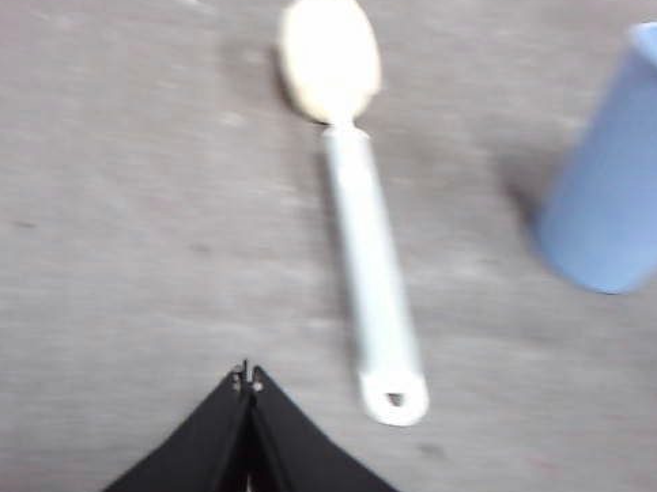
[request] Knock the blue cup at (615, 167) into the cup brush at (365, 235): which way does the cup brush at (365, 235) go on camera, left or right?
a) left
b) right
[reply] a)
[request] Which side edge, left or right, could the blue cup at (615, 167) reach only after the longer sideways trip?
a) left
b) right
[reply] a)
